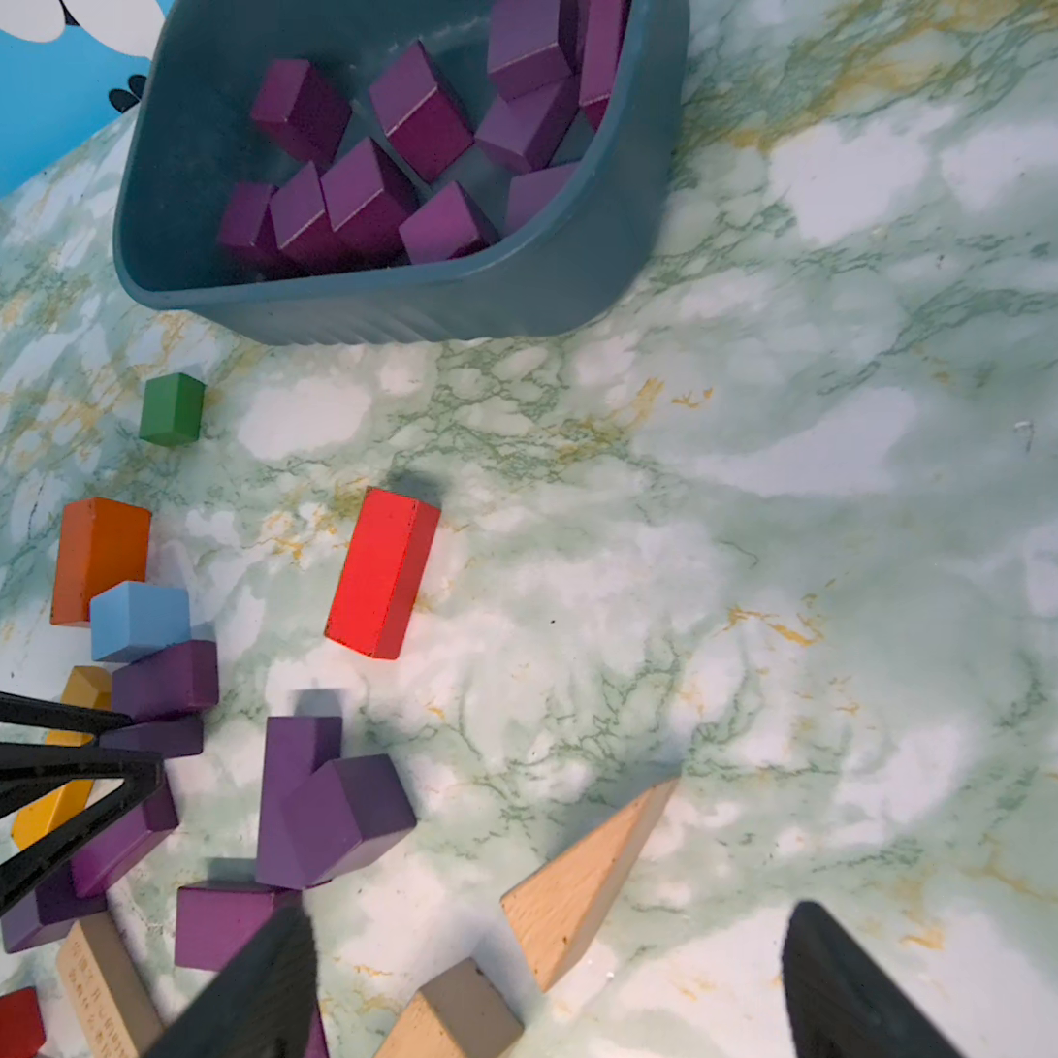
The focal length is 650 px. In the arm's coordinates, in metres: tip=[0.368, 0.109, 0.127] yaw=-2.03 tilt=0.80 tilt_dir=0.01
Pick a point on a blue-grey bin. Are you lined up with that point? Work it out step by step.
Blue-grey bin: pixel (549, 276)
Where the gripper would land if lowered vertically: (699, 834)
Offset right in the picture ≈ -0.028 m
Offset up in the picture ≈ 0.157 m
Picture right, in the arm's axes = (cos(yaw), sin(yaw)) = (cos(-2.03), sin(-2.03)) = (-0.443, -0.896)
Picture up, in the arm's axes = (-sin(yaw), cos(yaw)) = (0.896, -0.443)
Move = offset right × picture right + offset up × picture up = -0.028 × (-0.443, -0.896) + 0.157 × (0.896, -0.443) = (0.153, -0.044) m
Goal = tip + move = (0.368, 0.109) + (0.153, -0.044) = (0.521, 0.065) m
Distance to move = √(0.153² + (-0.044)²) = 0.159 m
Lined up (within 0.02 m)? 0.159 ≥ 0.02, so no
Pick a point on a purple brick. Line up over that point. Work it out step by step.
Purple brick: pixel (368, 191)
Where the gripper would land if lowered vertically: (699, 834)
Offset right in the picture ≈ -0.115 m
Offset up in the picture ≈ 0.230 m
Picture right, in the arm's axes = (cos(yaw), sin(yaw)) = (cos(-2.03), sin(-2.03)) = (-0.443, -0.896)
Picture up, in the arm's axes = (-sin(yaw), cos(yaw)) = (0.896, -0.443)
Move = offset right × picture right + offset up × picture up = -0.115 × (-0.443, -0.896) + 0.230 × (0.896, -0.443) = (0.257, 0.001) m
Goal = tip + move = (0.368, 0.109) + (0.257, 0.001) = (0.625, 0.110) m
Distance to move = √(0.257² + 0.001²) = 0.257 m
Lined up to begin with (within 0.02 m)? 0.257 ≥ 0.02, so no
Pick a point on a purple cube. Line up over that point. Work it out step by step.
Purple cube: pixel (297, 111)
Where the gripper would land if lowered vertically: (699, 834)
Offset right in the picture ≈ -0.163 m
Offset up in the picture ≈ 0.290 m
Picture right, in the arm's axes = (cos(yaw), sin(yaw)) = (cos(-2.03), sin(-2.03)) = (-0.443, -0.896)
Picture up, in the arm's axes = (-sin(yaw), cos(yaw)) = (0.896, -0.443)
Move = offset right × picture right + offset up × picture up = -0.163 × (-0.443, -0.896) + 0.290 × (0.896, -0.443) = (0.332, 0.018) m
Goal = tip + move = (0.368, 0.109) + (0.332, 0.018) = (0.700, 0.127) m
Distance to move = √(0.332² + 0.018²) = 0.332 m
Lined up to begin with (within 0.02 m)? 0.332 ≥ 0.02, so no
